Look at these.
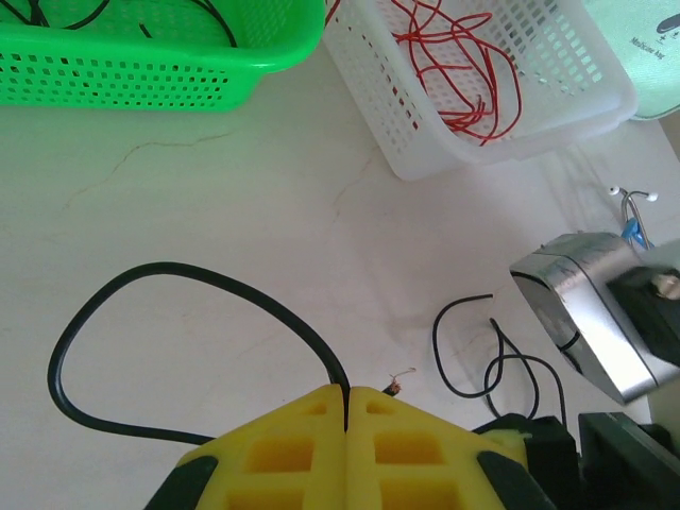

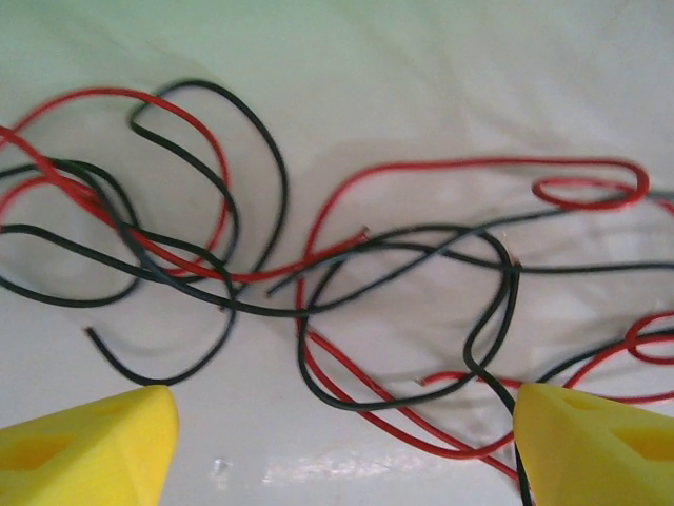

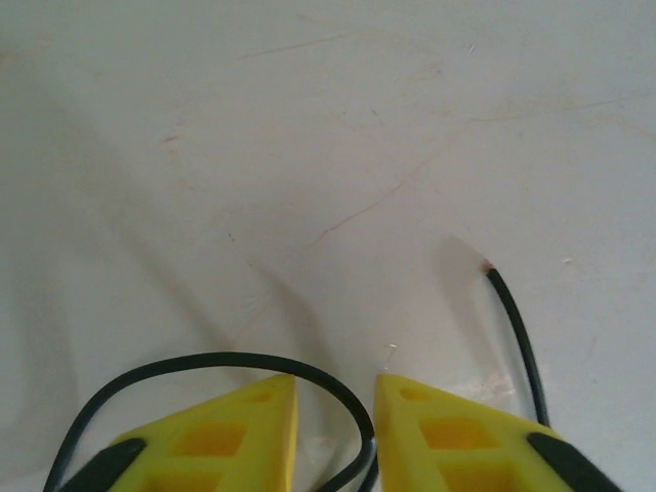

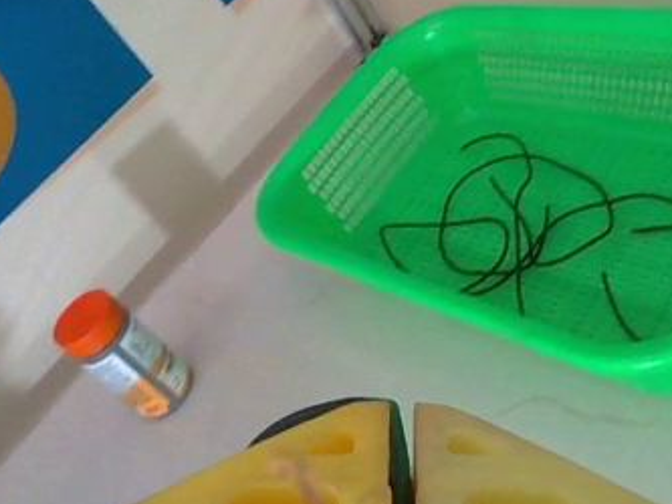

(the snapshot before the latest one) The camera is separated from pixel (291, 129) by 102 mm.
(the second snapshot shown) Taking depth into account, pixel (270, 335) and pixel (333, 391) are 35 mm apart.
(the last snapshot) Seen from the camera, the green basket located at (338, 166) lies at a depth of 651 mm.
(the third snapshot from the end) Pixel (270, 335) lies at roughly 171 mm from the camera.
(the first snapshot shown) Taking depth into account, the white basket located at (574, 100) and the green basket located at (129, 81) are 404 mm apart.
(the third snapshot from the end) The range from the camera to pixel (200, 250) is 168 mm.
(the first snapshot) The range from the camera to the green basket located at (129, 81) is 258 mm.
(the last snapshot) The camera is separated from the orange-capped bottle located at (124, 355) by 615 mm.
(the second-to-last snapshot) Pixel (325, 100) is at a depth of 103 mm.
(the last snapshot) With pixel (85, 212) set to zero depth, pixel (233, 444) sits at -182 mm.
